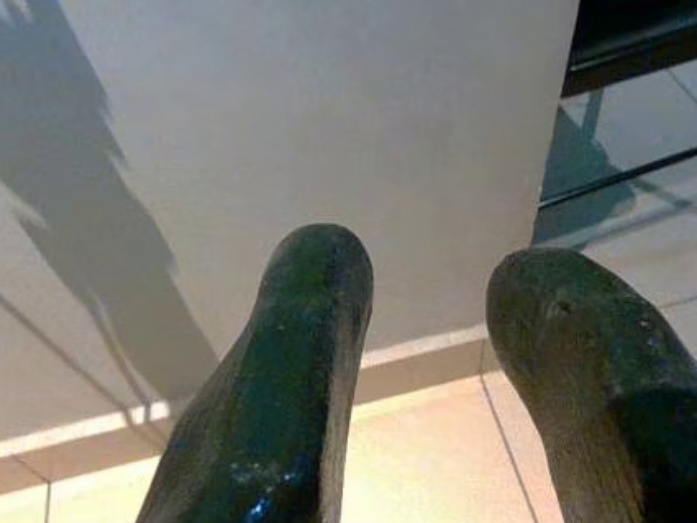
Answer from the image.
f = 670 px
I'm trying to figure out how much farther back the point at (102, 127) is than the point at (263, 394). Any idea? Report lengths in metres. 0.399
Of the point at (353, 77) and the point at (594, 79), is the latter farther from the camera? True or false? True
What's the 3D distance the point at (627, 192) to the point at (491, 204)? Report lengths in metres. 0.449
Okay, how far behind the point at (4, 233) does the point at (627, 192) sit? Report lengths in metres. 0.434
Quick check: how far is the point at (353, 77) from the point at (263, 394)? Report lengths in metres. 0.431
For this image, determine the depth of the point at (491, 204). Report lengths in metres. 0.611
